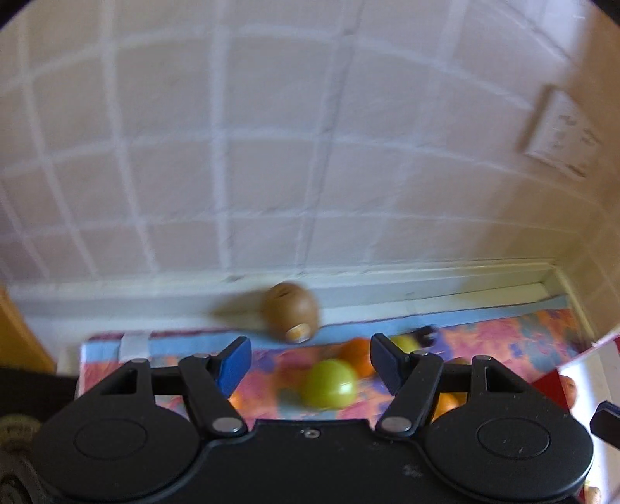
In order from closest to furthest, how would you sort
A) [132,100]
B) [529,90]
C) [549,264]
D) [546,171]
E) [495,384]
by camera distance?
[495,384] → [132,100] → [529,90] → [546,171] → [549,264]

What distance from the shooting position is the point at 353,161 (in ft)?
0.72

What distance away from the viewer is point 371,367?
0.27m

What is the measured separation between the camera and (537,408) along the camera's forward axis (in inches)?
2.11

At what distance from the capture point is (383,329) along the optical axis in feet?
1.09

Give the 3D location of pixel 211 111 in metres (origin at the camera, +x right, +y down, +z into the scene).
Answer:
(-0.068, -0.107, 0.165)

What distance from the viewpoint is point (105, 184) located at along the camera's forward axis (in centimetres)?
18.1

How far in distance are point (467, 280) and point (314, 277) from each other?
0.761 feet

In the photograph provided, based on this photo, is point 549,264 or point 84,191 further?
point 549,264

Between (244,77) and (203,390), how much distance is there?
6.94 inches

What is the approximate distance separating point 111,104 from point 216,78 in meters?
0.08

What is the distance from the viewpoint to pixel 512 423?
51 mm

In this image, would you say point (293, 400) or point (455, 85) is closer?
point (455, 85)

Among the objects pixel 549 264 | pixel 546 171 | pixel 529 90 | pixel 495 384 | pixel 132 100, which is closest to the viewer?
pixel 495 384

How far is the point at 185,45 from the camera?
123mm

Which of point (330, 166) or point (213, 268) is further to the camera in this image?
point (213, 268)

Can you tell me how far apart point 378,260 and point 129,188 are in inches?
10.45

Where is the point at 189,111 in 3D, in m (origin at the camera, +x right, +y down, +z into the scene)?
(-0.082, -0.107, 0.160)

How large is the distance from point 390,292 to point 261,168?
225 mm

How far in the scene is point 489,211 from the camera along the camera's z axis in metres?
0.29

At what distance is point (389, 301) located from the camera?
1.212ft

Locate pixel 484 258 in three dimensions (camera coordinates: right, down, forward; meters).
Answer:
(0.254, -0.019, 0.372)

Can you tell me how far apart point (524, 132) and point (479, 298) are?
27.3 cm
